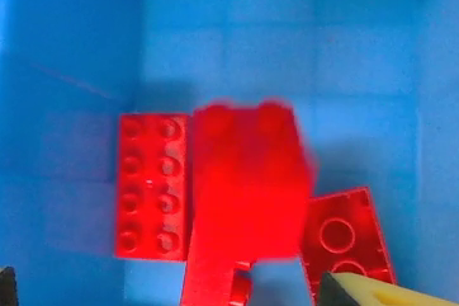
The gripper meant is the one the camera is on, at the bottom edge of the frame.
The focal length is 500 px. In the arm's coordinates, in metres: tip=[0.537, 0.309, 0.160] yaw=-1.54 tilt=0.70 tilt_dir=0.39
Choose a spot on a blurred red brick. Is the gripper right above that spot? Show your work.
Blurred red brick: at (245, 192)
Going straight down, the gripper lands at: (239, 250)
Error right in the image ≈ 0.004 m
Error up in the image ≈ 0.022 m
Image right, in the arm's axes = (cos(yaw), sin(yaw)) = (cos(-1.54), sin(-1.54)) = (0.031, -1.000)
Image up, in the arm's axes = (-sin(yaw), cos(yaw)) = (1.000, 0.031)
Move = error right · image right + error up · image up = 0.004 · (0.031, -1.000) + 0.022 · (1.000, 0.031) = (0.022, -0.003) m
Goal = tip + move = (0.537, 0.309) + (0.022, -0.003) = (0.559, 0.306) m
Distance to move = √(0.022² + (-0.003)²) = 0.022 m
Lined up (within 0.02 m)? 0.022 ≥ 0.02, so no
